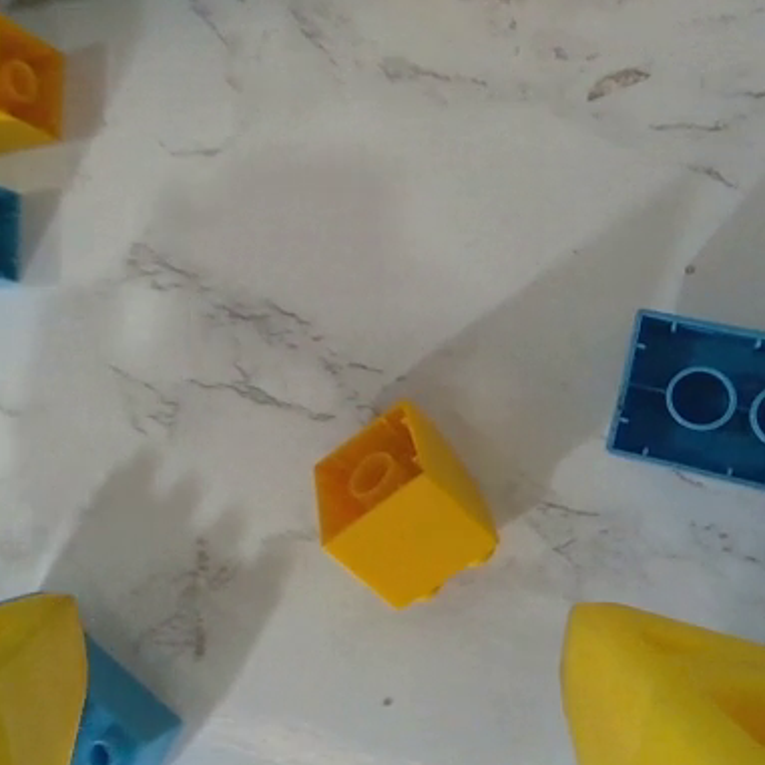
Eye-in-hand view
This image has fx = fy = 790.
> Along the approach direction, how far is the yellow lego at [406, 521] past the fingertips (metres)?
0.075m.
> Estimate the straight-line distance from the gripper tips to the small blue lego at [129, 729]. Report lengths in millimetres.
145mm.
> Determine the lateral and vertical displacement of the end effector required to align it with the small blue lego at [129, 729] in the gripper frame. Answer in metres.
Left 0.052m; down 0.111m.
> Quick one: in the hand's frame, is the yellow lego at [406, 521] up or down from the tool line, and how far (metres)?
Down 0.040m.
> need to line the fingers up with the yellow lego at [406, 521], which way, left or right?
Right.
